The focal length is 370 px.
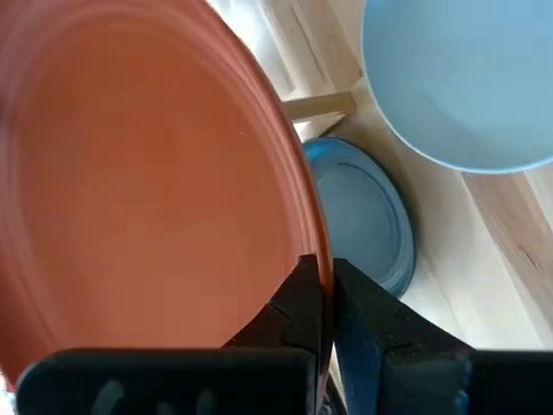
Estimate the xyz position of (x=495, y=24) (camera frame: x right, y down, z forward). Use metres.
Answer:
(0.149, -0.124, 0.244)

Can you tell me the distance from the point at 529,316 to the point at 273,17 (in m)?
0.39

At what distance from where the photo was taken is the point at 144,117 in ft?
0.45

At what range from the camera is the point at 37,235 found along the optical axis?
18.3 centimetres

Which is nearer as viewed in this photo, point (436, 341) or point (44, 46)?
point (436, 341)

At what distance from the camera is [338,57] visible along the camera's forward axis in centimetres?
36.5

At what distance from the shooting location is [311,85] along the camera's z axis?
1.332 feet

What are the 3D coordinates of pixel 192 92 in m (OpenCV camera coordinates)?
(-0.027, -0.037, 0.122)

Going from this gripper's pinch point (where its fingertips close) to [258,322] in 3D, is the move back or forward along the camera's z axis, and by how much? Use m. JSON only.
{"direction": "back", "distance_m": 0.042}

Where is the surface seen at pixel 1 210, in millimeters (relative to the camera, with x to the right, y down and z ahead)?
(-130, 1, 181)

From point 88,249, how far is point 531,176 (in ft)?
0.93

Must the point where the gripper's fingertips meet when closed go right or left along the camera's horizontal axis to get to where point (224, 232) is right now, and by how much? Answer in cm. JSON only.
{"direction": "left", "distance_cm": 3.4}

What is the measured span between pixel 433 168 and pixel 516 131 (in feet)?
0.25

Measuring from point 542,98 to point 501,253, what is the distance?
120mm

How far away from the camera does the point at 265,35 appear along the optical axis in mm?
445

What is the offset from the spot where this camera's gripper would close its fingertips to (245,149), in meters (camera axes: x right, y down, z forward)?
(-0.025, -0.038, 0.009)

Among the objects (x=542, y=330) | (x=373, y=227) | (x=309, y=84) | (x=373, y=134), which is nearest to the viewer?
(x=542, y=330)

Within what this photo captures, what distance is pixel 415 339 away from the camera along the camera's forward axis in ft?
0.20

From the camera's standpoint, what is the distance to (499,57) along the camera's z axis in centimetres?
24.8

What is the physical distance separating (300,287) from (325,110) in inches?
11.03

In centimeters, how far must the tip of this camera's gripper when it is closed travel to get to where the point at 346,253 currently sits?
32.9

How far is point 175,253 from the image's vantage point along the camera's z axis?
0.491ft

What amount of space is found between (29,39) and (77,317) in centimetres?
12.3

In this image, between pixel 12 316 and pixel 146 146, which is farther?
pixel 12 316

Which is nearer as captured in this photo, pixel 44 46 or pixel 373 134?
pixel 44 46

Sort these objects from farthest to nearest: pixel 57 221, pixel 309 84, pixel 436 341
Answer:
pixel 309 84, pixel 57 221, pixel 436 341

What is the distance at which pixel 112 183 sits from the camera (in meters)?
0.16
